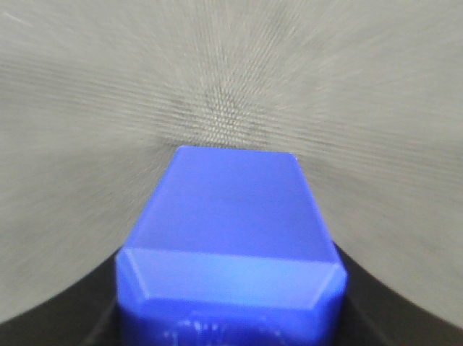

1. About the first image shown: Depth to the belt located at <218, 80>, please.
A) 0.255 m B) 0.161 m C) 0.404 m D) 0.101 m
B
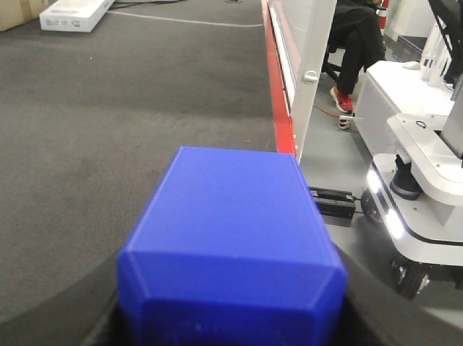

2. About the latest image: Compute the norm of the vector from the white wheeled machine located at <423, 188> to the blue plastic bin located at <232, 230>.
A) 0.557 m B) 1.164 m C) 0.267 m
B
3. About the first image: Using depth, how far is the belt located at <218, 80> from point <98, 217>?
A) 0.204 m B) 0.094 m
B
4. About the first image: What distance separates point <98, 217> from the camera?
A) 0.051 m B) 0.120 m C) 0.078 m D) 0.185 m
D
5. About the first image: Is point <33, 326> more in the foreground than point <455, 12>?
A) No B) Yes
B
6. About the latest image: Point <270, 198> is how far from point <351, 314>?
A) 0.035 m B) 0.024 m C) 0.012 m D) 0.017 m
A
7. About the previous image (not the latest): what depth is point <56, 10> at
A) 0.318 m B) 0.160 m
B
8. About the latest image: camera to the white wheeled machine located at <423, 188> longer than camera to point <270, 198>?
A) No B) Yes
B
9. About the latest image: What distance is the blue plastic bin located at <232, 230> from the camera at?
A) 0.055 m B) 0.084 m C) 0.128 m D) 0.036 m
B
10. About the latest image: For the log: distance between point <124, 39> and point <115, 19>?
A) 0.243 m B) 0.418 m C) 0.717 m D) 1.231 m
A
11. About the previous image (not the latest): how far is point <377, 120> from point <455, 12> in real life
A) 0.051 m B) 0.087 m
A
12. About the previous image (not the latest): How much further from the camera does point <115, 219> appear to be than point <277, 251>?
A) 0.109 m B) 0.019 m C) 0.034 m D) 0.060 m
A
